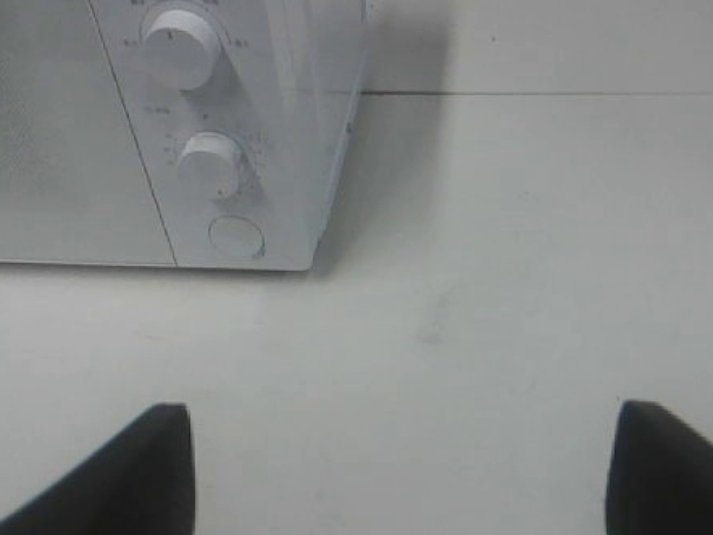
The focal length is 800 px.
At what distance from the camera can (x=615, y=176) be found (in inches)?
23.99

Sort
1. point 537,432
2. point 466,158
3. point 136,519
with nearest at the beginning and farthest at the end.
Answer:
point 136,519
point 537,432
point 466,158

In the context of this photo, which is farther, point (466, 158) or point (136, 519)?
point (466, 158)

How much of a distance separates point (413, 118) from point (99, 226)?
0.931 feet

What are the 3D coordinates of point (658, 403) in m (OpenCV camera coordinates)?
(0.173, 0.078, 0.455)

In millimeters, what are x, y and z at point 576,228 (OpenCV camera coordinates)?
(158, -28, 571)

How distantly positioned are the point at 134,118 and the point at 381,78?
32.1cm

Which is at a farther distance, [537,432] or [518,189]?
[518,189]

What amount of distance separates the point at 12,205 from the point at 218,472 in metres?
0.228

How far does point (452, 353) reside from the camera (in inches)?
19.54

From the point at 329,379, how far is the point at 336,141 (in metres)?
0.192

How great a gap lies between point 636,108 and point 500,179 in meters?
0.152

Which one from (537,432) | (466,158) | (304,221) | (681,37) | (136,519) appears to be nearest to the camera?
(136,519)

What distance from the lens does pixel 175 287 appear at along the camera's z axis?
1.847 ft

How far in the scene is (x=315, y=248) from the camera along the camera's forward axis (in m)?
0.538

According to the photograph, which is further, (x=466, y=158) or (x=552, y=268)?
(x=466, y=158)

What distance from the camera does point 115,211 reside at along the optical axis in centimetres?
52.6

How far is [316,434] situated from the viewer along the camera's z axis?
1.521ft

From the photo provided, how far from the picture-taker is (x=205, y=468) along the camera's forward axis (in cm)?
45.5

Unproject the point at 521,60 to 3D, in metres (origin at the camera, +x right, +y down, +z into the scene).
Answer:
(0.155, -0.194, 0.744)

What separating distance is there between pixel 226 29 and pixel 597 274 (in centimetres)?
28.7

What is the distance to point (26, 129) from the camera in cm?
49.1

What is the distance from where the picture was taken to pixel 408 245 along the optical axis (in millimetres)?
573
